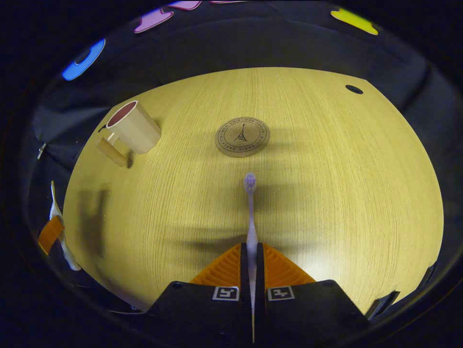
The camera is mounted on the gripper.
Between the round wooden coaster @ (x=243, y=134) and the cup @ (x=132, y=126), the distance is 19.8 cm.
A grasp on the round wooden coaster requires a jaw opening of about 9.2 cm.
